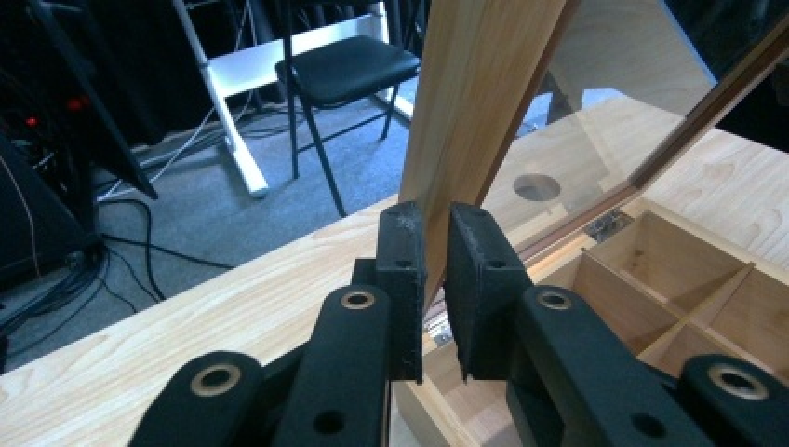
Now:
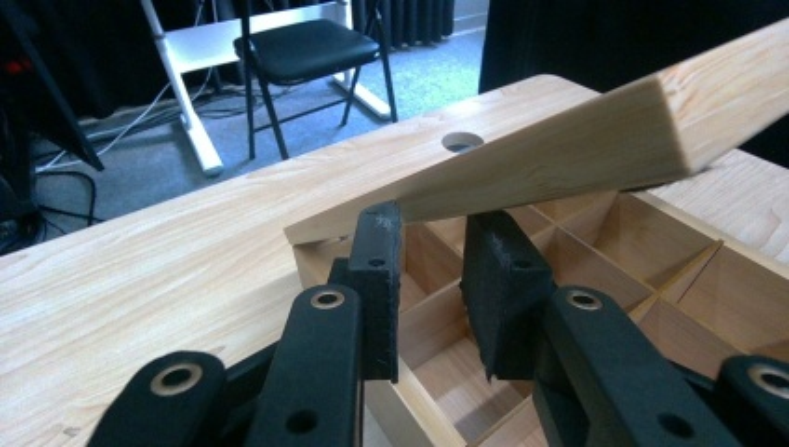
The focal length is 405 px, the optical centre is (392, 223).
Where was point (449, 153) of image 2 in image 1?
[522, 201]
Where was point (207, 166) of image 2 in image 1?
[253, 188]
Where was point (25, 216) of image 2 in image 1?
[90, 247]
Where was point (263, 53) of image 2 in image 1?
[305, 77]
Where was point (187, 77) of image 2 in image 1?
[230, 101]
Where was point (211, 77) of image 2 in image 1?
[252, 98]
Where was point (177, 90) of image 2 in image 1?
[222, 114]
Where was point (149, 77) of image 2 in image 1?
[196, 103]
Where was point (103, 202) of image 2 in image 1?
[158, 228]
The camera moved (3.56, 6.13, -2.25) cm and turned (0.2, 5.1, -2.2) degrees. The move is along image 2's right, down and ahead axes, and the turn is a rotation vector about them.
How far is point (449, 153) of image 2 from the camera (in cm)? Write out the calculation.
Same point in image 1: (522, 201)
Lens distortion: small
Corrected for the turn = (522, 201) rotated by (-0.2, -5.1, 2.2) degrees = (484, 207)
Parallax in y = 207 - 153 = 54 px
Pixels from centre = 207 - 223 = -16 px
Depth = (focal length × move down - pixels from centre × move ahead) / parallax = (405 × 6.13 - (-16) × (-2.25)) / 54 = (2482.65 - 36) / 54 = 2446.65 / 54 = 45.3 cm
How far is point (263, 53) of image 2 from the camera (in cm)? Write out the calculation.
Same point in image 1: (305, 77)
Lens distortion: small
Corrected for the turn = (305, 77) rotated by (-0.2, -5.1, 2.2) degrees = (272, 71)
Parallax in y = 71 - 53 = 18 px
Pixels from centre = 71 - 223 = -152 px
Depth = (focal length × move down - pixels from centre × move ahead) / parallax = (405 × 6.13 - (-152) × (-2.25)) / 18 = (2482.65 - 342) / 18 = 2140.65 / 18 = 118.9 cm
